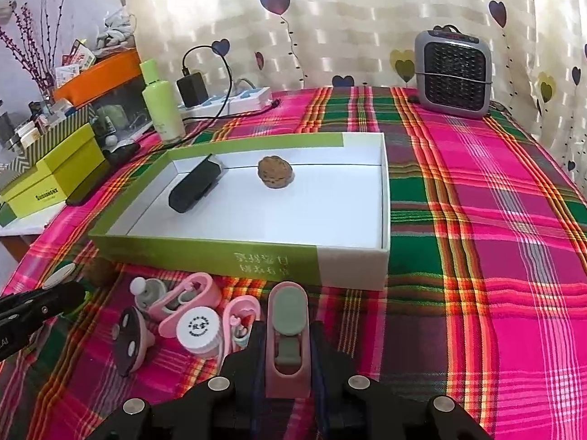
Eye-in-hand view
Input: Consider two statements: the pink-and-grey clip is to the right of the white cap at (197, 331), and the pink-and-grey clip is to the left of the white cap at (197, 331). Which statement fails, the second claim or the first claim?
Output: The second claim.
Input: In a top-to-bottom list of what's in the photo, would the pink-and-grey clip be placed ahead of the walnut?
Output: No.
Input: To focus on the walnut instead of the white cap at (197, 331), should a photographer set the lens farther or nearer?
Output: Farther.
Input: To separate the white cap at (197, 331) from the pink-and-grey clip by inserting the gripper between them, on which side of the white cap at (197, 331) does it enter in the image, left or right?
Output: Right.
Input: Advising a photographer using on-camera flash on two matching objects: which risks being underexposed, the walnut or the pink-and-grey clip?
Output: The walnut.
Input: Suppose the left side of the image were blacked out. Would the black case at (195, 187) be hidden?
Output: Yes.
